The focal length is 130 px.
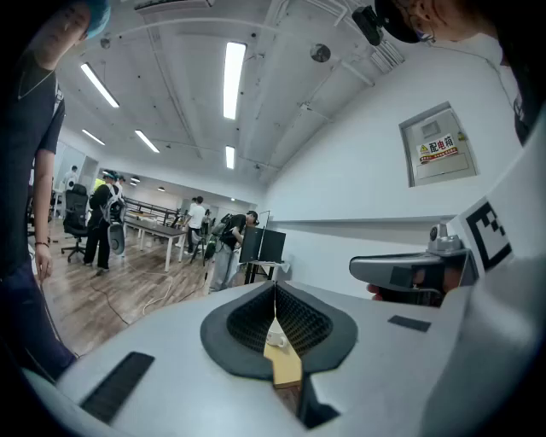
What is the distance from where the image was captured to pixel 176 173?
13.551ft

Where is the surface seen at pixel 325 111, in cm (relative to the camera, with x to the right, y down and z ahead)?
(80.3, -164.8, 159.3)

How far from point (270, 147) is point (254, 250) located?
8.671 ft

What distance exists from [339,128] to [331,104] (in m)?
0.472

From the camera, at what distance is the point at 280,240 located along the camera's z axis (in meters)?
1.946

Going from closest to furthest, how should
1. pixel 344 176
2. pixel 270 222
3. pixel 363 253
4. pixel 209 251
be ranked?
pixel 363 253 → pixel 344 176 → pixel 209 251 → pixel 270 222

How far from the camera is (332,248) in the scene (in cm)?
138.6

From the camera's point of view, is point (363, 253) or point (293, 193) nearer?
point (363, 253)

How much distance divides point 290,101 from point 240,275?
3690 millimetres

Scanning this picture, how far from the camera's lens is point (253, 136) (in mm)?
2838

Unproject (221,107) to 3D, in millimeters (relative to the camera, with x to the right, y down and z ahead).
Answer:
(-1091, -2288, 2108)

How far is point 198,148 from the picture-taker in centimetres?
379.6

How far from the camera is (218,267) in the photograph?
1.790 meters

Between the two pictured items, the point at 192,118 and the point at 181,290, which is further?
the point at 192,118

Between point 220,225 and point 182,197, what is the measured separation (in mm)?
4041

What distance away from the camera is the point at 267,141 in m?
2.896

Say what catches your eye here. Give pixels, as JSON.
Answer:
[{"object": "cup", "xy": [275, 339]}]

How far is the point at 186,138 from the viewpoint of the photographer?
11.028ft
